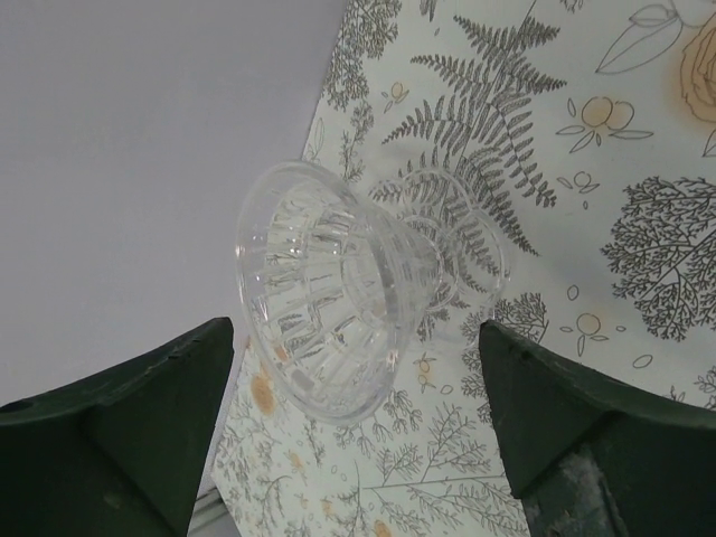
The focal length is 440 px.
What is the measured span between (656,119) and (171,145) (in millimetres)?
221

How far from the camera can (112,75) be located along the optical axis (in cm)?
19.5

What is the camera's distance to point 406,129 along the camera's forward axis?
223 mm

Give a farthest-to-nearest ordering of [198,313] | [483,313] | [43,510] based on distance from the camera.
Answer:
[198,313] > [483,313] > [43,510]

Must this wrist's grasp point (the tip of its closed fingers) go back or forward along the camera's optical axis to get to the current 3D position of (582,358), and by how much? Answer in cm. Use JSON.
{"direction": "forward", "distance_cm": 3.0}

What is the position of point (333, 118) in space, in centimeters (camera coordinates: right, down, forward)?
(-1.5, -9.3, 26.2)

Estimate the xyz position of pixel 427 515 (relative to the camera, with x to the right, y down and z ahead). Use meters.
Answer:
(0.042, 0.150, 0.267)

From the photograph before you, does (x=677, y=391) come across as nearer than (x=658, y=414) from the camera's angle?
No

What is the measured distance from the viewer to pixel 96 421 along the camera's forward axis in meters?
0.072

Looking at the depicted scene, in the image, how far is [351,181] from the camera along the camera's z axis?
0.261m

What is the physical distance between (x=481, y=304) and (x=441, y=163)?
7.1 centimetres

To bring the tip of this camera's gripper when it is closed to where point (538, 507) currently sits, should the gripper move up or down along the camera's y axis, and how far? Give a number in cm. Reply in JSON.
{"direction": "down", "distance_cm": 3.4}

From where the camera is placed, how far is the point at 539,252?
0.604 ft

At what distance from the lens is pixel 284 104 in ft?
0.856

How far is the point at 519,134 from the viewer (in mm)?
181

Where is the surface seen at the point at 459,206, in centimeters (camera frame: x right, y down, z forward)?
(4.8, -3.2, 20.9)

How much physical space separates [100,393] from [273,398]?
32.3cm

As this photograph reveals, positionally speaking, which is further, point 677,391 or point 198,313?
point 198,313

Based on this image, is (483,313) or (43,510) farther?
(483,313)

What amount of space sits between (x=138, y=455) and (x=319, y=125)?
228 millimetres

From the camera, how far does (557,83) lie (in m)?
0.166

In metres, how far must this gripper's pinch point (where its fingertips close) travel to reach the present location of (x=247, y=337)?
0.274

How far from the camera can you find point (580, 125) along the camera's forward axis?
16.3 cm

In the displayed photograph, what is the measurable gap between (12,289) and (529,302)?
265 millimetres

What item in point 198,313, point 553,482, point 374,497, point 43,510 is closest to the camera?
point 43,510

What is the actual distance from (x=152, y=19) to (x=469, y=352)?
214mm

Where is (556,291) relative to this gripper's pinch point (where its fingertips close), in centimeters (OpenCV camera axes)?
(8.4, -1.1, 3.3)
